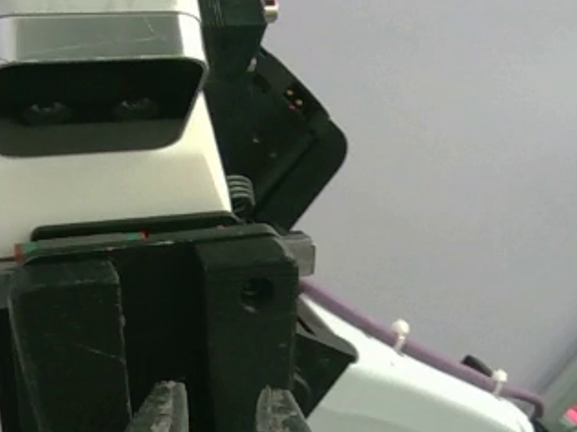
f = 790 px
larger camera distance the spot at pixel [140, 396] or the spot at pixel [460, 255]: the spot at pixel [460, 255]
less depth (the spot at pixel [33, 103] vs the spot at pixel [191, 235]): the spot at pixel [33, 103]
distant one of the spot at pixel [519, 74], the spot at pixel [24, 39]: the spot at pixel [519, 74]
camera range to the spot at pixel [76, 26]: 14.3 centimetres
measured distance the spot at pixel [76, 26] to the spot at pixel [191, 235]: 5.4 centimetres
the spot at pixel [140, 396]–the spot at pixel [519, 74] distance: 64.5 centimetres
